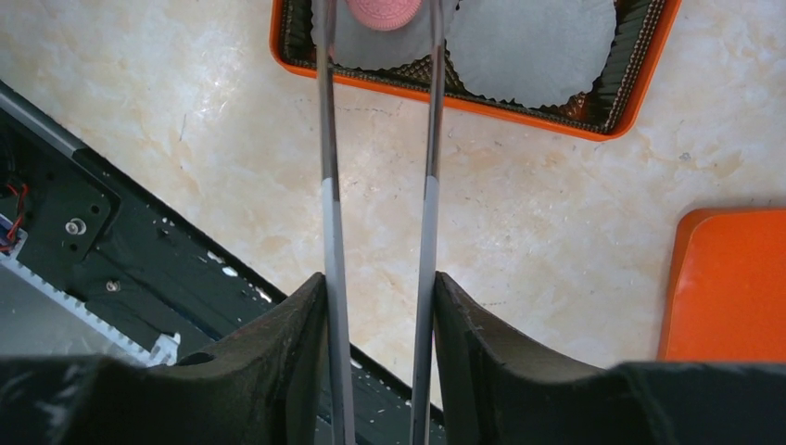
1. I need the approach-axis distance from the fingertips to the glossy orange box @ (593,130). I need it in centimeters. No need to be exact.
~10cm.
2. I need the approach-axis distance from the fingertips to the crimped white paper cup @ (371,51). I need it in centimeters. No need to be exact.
~16cm.
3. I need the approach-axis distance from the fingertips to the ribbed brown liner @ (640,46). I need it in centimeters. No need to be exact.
~13cm.
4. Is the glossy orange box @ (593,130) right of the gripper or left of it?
Right.
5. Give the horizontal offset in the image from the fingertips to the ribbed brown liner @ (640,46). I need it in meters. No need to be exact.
Right: 0.14m.
